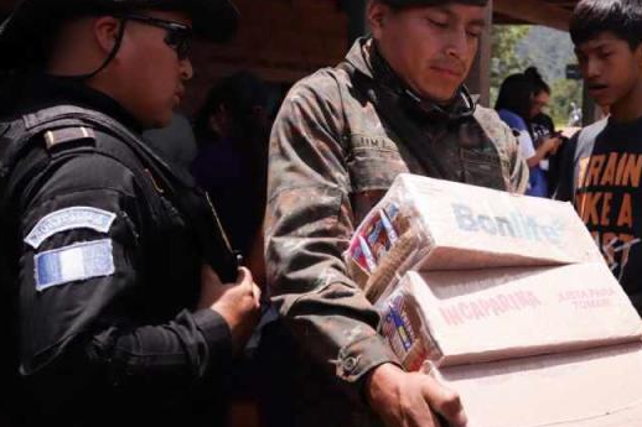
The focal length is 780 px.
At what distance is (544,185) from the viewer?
6471mm

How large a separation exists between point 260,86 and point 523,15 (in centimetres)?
456

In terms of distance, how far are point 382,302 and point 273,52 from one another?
6.06 metres

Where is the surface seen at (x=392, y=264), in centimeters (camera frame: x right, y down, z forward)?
(14, 10, 148)

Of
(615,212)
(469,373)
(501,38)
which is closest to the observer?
(469,373)

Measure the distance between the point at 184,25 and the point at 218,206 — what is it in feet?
5.34

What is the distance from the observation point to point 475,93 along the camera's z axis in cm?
259

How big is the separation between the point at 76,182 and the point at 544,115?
611 cm

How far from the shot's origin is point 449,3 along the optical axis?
71.6 inches

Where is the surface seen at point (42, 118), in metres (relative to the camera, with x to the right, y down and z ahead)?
(-0.55, -0.19, 1.62)

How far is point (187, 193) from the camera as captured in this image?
1775mm

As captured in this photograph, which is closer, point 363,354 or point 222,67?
point 363,354

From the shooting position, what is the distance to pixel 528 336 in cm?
140

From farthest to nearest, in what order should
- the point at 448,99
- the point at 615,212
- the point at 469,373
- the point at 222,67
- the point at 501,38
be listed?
the point at 501,38 → the point at 222,67 → the point at 615,212 → the point at 448,99 → the point at 469,373

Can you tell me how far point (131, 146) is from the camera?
1.68m

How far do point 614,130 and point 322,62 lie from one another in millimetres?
5145

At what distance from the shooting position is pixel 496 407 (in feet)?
4.31

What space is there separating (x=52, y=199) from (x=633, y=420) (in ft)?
3.82

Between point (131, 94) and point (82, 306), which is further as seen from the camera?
point (131, 94)

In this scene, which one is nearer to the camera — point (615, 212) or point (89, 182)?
point (89, 182)

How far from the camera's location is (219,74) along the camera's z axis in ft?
22.6

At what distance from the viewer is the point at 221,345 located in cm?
164

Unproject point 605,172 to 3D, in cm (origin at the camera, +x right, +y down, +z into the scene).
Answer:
(103, -15, 276)
